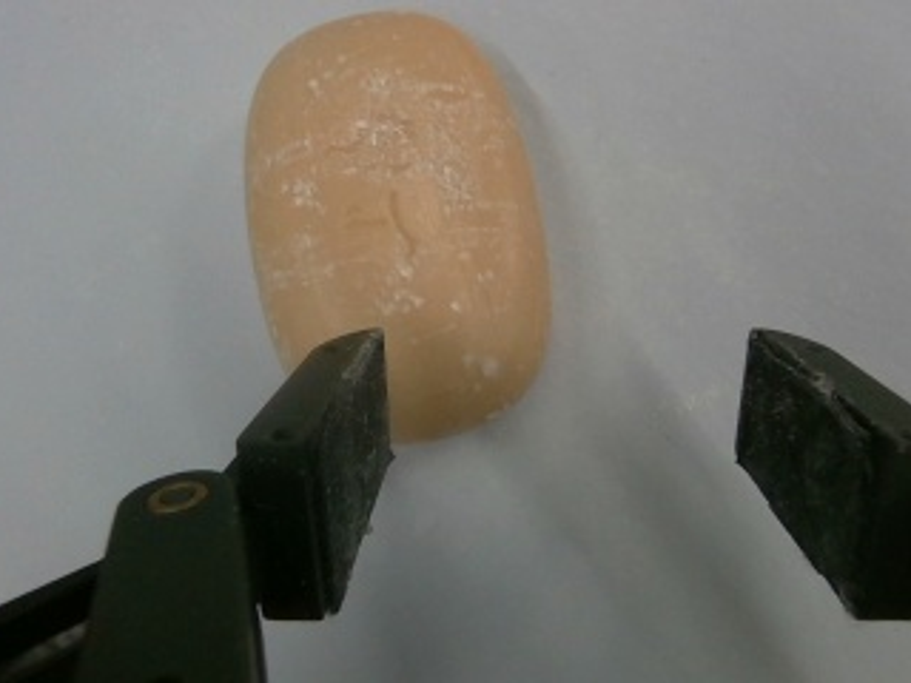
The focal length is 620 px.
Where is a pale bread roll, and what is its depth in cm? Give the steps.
Location: (397, 214)
Opposite edges: (251, 256), (536, 199)
Apparent span = √((536 − 251)² + (256 − 199)²) = 291 px
Real span ≈ 5.7 cm
Depth = focal length × real span / apparent span = 620 × 5.7 / 291 = 12.1 cm
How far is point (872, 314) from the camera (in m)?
0.131
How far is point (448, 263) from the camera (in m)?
0.113
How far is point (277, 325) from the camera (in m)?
0.117
